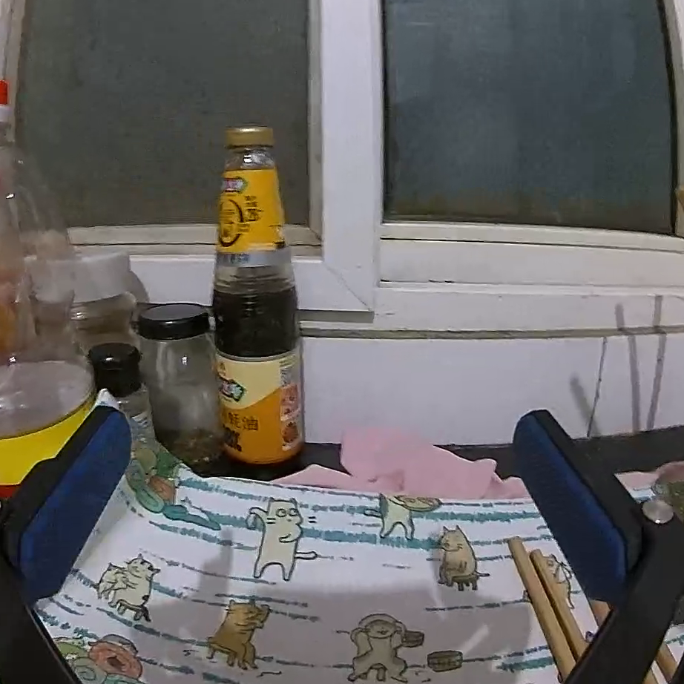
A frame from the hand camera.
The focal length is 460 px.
Query: If a robot wrongly reported which side of the sauce bottle near (256,320) the pink rag near (380,458) is on, what did it report, left or right?
Result: left
Query: Sweeping your gaze from the left side of the picture, which of the pink rag near (380,458) or the sauce bottle near (256,320) would you notice earlier?
Result: the sauce bottle
